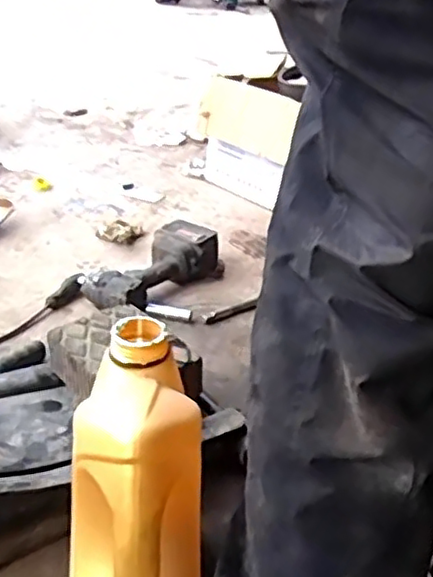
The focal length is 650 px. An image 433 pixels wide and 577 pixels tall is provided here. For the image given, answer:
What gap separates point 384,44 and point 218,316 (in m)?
0.810

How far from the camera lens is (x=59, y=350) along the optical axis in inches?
31.68

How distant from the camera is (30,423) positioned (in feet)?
2.530

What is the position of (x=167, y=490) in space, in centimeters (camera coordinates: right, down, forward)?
(-3.4, 14.1, 46.5)

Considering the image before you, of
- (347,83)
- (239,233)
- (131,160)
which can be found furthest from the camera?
(131,160)

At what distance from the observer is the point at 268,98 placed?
4.774ft

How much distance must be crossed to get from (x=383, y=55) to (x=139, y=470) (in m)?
0.301

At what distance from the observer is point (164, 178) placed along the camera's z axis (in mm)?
1719

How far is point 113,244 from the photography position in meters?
1.356

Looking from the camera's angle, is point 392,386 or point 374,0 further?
point 392,386

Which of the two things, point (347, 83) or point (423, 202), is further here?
point (347, 83)

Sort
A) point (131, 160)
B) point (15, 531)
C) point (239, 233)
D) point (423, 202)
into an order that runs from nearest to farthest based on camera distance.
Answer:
point (423, 202), point (15, 531), point (239, 233), point (131, 160)

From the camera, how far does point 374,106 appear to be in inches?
13.81

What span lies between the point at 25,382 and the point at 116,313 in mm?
140

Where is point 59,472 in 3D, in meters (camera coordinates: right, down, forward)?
(-0.159, 0.187, 0.679)

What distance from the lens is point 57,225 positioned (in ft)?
4.635

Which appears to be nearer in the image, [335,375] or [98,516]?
[335,375]

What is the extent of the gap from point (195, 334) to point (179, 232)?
0.796 feet

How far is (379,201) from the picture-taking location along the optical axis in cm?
34.7

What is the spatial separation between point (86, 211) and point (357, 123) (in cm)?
119.5

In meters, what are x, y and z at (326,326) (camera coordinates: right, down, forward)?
(0.064, 0.022, 0.381)

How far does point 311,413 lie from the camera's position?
1.263 feet

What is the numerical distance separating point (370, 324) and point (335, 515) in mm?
125
